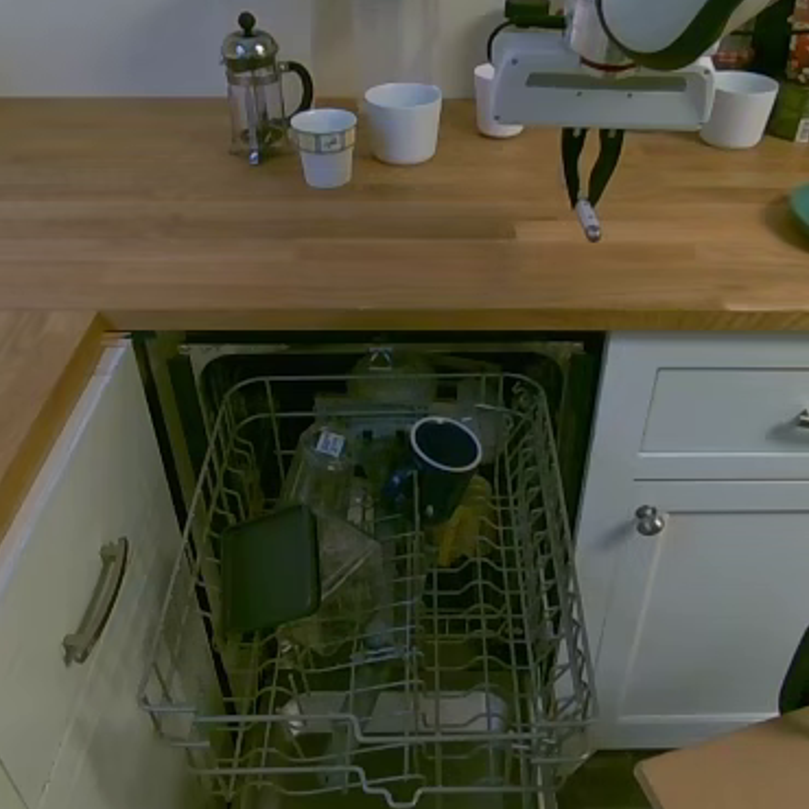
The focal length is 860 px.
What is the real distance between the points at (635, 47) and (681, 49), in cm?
3.1
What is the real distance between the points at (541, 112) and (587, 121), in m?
0.044
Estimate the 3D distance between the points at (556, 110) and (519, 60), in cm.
6.1
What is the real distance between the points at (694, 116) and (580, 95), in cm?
10.7
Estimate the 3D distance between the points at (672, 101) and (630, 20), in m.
0.211
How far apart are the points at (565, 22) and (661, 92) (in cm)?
10.9
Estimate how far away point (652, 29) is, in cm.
57.5
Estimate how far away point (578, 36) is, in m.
0.719
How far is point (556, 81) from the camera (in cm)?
76.6
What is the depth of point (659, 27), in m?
0.572
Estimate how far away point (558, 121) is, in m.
0.792
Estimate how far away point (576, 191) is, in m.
0.858
